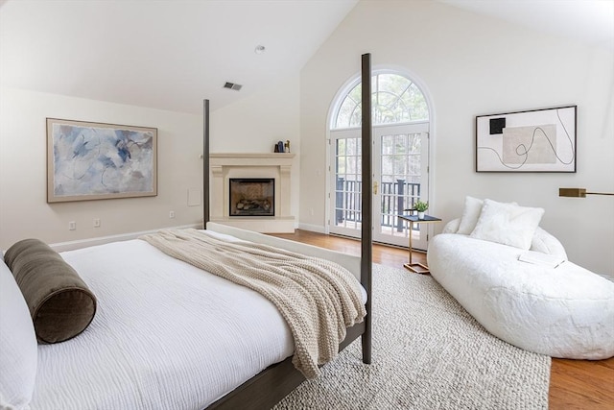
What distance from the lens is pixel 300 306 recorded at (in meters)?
1.32

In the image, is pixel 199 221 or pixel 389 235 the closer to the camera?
pixel 389 235

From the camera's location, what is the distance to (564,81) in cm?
335

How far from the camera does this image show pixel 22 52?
11.3ft

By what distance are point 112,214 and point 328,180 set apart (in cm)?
355

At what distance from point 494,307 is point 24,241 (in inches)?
116

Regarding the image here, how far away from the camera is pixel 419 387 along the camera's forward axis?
1.68 m

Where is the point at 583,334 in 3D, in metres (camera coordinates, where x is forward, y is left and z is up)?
(1.91, -1.70, -0.80)

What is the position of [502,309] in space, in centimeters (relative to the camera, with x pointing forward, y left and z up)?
(211, -133, -71)

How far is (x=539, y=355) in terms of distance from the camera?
197 centimetres

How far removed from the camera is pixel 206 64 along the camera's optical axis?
4.70 meters

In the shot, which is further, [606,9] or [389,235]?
[389,235]

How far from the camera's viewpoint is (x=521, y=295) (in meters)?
2.04

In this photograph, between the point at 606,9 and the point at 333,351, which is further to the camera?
the point at 606,9

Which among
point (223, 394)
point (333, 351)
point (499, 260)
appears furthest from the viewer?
point (499, 260)

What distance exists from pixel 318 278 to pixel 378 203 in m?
3.69

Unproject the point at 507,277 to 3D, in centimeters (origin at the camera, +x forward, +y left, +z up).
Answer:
(219, -141, -52)

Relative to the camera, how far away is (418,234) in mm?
4660

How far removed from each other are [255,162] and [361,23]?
9.67ft

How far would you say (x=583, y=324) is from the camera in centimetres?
190

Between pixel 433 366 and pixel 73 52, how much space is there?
4.83m

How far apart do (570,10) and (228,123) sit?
16.5 feet

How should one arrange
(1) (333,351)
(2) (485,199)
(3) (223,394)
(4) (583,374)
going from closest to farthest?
(3) (223,394) < (1) (333,351) < (4) (583,374) < (2) (485,199)
